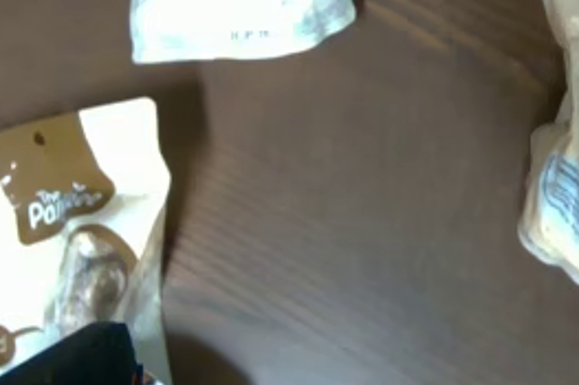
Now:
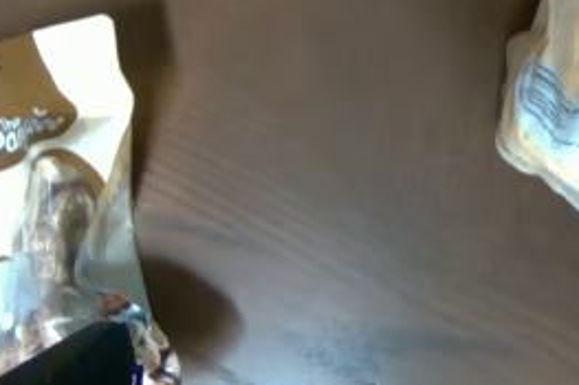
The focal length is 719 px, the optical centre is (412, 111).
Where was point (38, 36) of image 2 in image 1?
[84, 115]
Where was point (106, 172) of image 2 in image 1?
[139, 249]
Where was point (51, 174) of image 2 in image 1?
[87, 249]
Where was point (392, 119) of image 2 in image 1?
[418, 205]
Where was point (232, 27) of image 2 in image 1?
[266, 110]
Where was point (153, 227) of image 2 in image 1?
[180, 304]
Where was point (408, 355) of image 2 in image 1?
out of view
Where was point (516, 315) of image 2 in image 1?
out of view
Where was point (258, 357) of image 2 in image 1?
out of view
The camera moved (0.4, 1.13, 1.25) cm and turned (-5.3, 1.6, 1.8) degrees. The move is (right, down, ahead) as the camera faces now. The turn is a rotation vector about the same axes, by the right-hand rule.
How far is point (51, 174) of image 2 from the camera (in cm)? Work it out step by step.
Same point in image 1: (87, 249)
Lens distortion: small
Without the rotation = (87, 249) rotated by (5.3, -1.6, -1.8) degrees = (71, 193)
Disparity in x = 71 - 51 = 20 px
Pixels from centre = 71 - 412 = -341 px
Depth = (focal length * move right - pixels from centre * move ahead) / disparity = (719 * 0.4 - (-341) * 1.25) / 20 = (287.6 - (-426.25)) / 20 = 713.85 / 20 = 35.7 cm
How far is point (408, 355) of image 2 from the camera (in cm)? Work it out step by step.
Same point in image 1: out of view, so can't triangulate
Depth by eye: about 38.1 cm
